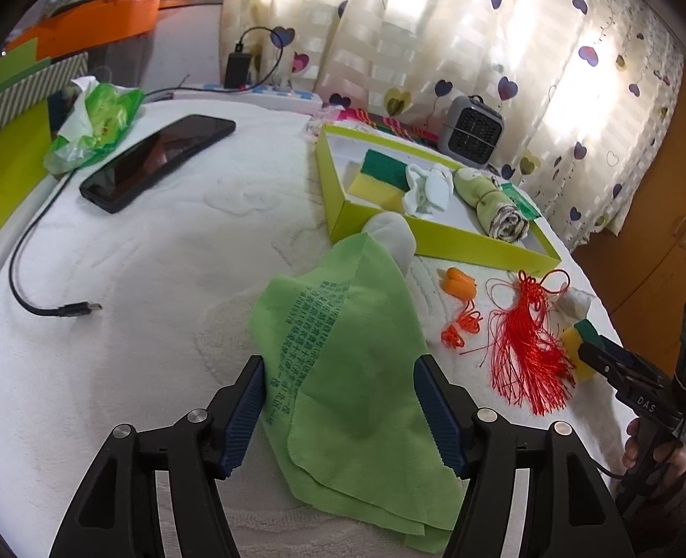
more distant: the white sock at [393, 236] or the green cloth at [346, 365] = white sock
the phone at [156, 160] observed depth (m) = 0.185
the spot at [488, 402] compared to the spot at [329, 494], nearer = spot at [329, 494]
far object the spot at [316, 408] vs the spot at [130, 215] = spot at [130, 215]
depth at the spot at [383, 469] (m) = 0.101
